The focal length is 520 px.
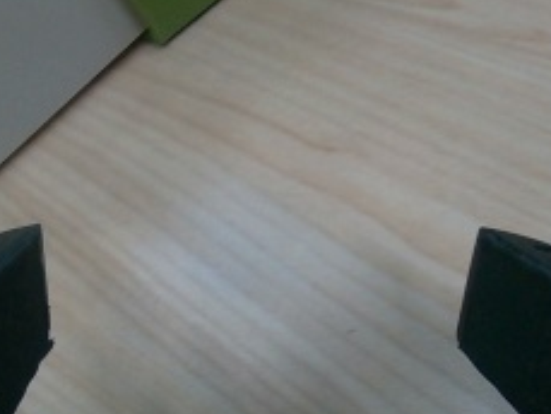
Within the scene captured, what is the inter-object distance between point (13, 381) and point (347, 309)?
0.295 feet

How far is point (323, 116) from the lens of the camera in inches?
7.17

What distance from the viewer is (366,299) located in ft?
0.47

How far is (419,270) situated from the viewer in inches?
5.90

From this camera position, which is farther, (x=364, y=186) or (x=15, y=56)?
(x=364, y=186)

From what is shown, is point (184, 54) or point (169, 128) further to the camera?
point (184, 54)

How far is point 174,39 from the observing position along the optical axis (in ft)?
0.66

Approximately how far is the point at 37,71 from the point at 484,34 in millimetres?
163

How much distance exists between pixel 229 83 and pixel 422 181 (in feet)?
0.24

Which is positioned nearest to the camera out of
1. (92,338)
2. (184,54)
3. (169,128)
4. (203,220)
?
(92,338)

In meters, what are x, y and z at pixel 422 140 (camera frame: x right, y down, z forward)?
(0.046, -0.021, 0.178)

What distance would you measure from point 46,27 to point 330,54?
0.10 m

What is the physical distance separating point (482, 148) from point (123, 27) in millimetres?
126

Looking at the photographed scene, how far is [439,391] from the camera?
0.429 ft

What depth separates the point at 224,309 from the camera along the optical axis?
138 mm

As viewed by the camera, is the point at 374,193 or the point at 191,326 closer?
the point at 191,326

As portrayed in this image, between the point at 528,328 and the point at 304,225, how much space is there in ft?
0.26

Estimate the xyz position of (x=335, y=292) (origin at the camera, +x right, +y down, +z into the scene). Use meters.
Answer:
(0.016, 0.023, 0.144)

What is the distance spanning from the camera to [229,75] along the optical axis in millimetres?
191

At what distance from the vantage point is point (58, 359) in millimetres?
126

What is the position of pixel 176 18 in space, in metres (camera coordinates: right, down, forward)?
(-0.037, -0.070, 0.195)

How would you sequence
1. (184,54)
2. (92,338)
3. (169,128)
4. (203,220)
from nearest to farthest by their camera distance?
(92,338), (203,220), (169,128), (184,54)

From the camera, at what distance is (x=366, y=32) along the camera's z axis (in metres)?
0.21
